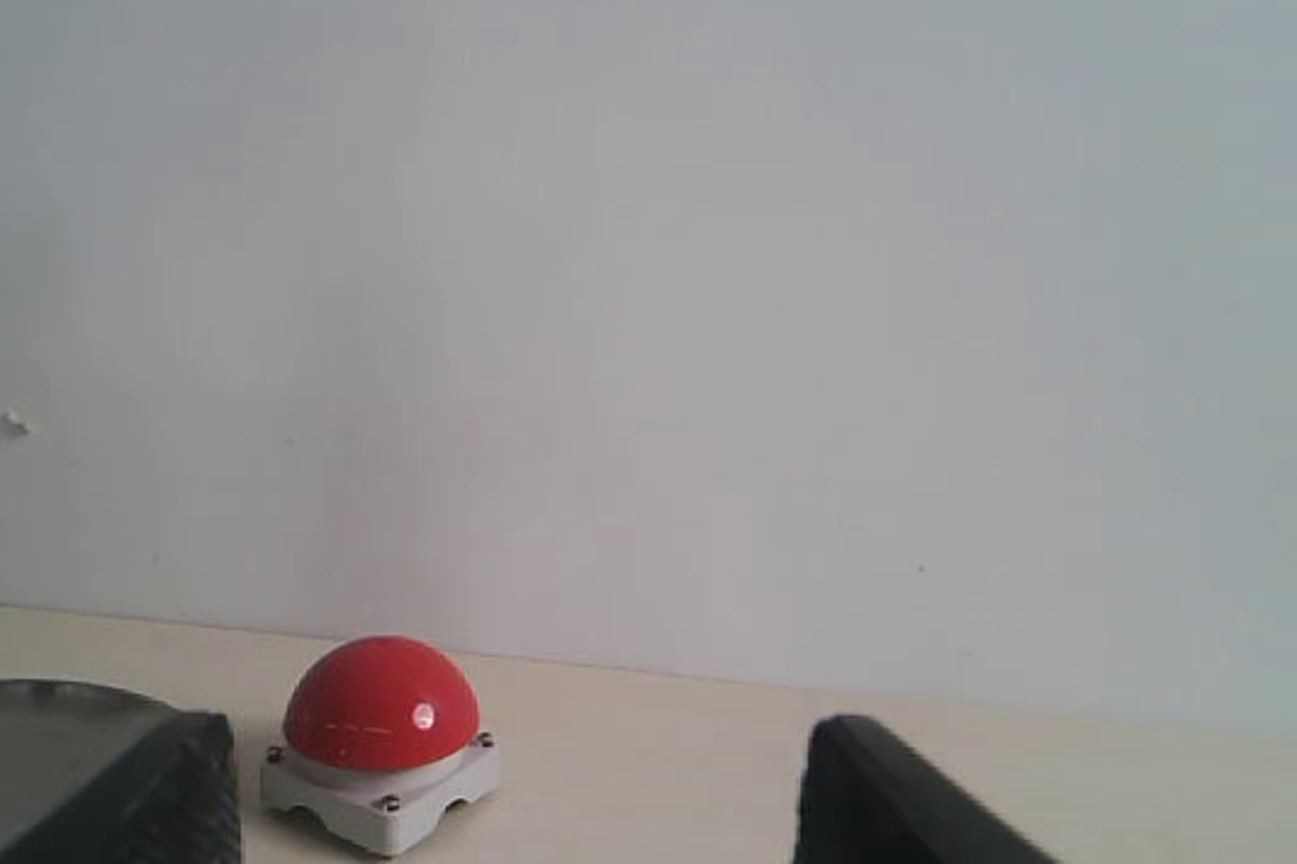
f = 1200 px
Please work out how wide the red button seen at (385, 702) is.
It's about 3.3 in across.
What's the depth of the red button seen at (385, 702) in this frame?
Close to 20.8 in.
